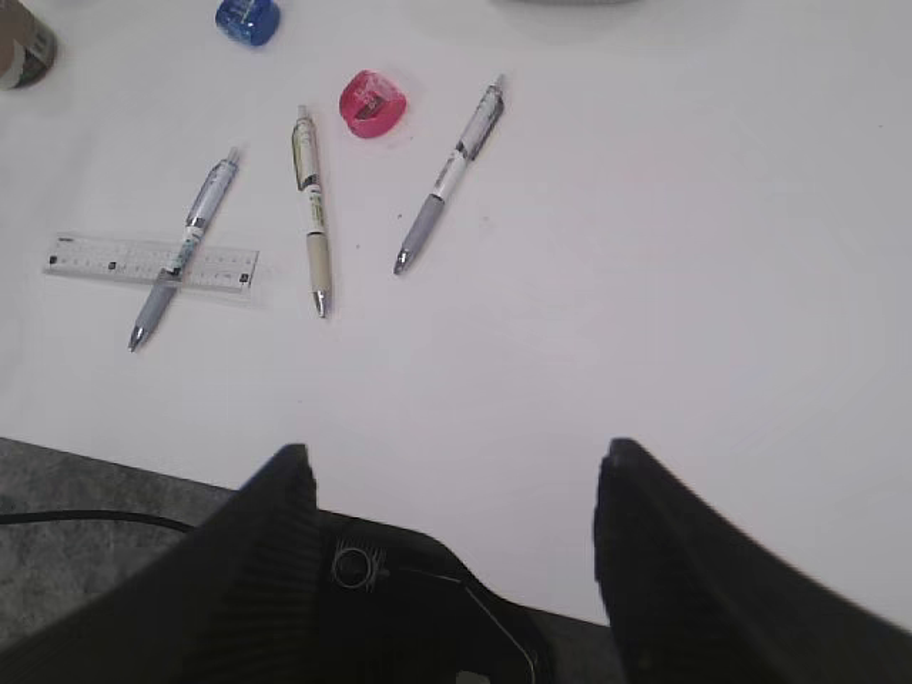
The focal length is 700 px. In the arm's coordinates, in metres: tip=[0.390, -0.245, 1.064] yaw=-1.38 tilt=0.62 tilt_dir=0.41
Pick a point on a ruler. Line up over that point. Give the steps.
Ruler: at (223, 270)
Where the gripper would land: (519, 446)
Offset right in the image: about -0.184 m
Offset up in the image: about 0.112 m
Image right, in the arm's axes = (cos(yaw), sin(yaw)) = (cos(-1.38), sin(-1.38)) = (0.190, -0.982)
Image up, in the arm's axes = (-sin(yaw), cos(yaw)) = (0.982, 0.190)
Move = offset right * image right + offset up * image up = -0.184 * (0.190, -0.982) + 0.112 * (0.982, 0.190) = (0.075, 0.202) m
New position = tip + move = (0.390, -0.245) + (0.075, 0.202) = (0.465, -0.043) m
Length of the move = sqrt(0.075^2 + 0.202^2) = 0.215 m
Lined up to begin with (within 0.02 m)? 0.215 >= 0.02, so no
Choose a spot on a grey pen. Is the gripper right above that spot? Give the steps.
Grey pen: at (168, 278)
Where the gripper would land: (519, 446)
Offset right in the image: about -0.221 m
Offset up in the image: about 0.109 m
Image right, in the arm's axes = (cos(yaw), sin(yaw)) = (cos(-1.38), sin(-1.38)) = (0.190, -0.982)
Image up, in the arm's axes = (-sin(yaw), cos(yaw)) = (0.982, 0.190)
Move = offset right * image right + offset up * image up = -0.221 * (0.190, -0.982) + 0.109 * (0.982, 0.190) = (0.065, 0.238) m
New position = tip + move = (0.390, -0.245) + (0.065, 0.238) = (0.455, -0.007) m
Length of the move = sqrt(0.065^2 + 0.238^2) = 0.247 m
Lined up (within 0.02 m)? 0.247 >= 0.02, so no
